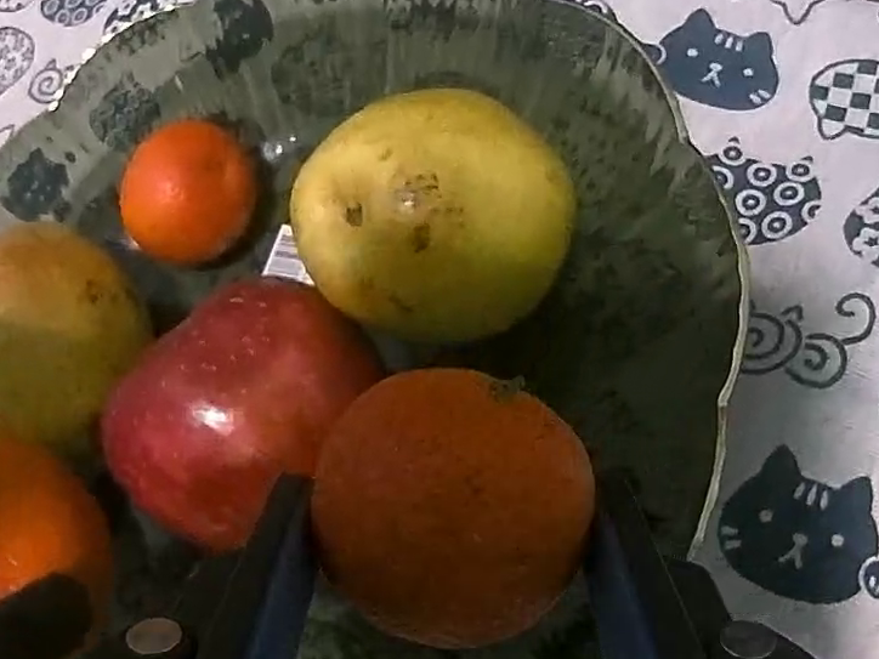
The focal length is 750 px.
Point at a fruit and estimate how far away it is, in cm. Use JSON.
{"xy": [430, 206], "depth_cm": 14.8}
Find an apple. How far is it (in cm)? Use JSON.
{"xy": [234, 398], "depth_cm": 15.0}
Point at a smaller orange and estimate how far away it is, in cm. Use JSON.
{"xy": [187, 196], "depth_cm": 21.5}
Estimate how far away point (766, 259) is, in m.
0.191
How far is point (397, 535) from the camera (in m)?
0.101
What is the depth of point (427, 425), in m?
0.107
